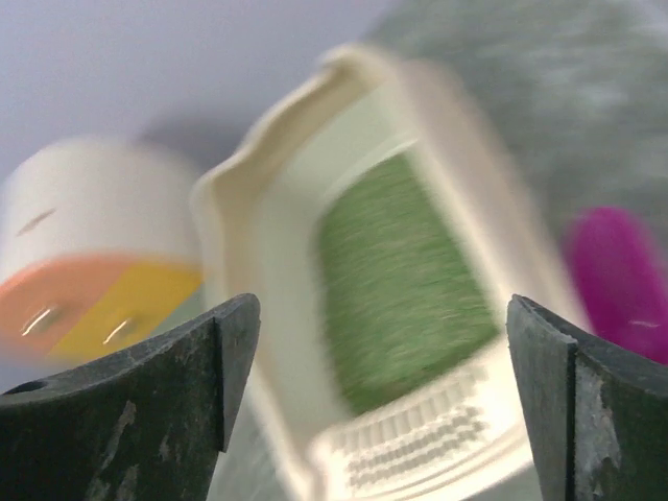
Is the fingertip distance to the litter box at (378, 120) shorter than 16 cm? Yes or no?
No.

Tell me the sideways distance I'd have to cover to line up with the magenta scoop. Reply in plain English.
Approximately 14.2 cm to the right.

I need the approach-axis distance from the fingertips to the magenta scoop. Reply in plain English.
9.6 cm more.

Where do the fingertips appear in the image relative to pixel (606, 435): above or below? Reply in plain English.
In the image, the fingertips are above pixel (606, 435).

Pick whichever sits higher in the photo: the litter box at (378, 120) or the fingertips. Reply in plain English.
The litter box at (378, 120) is higher in the photo.

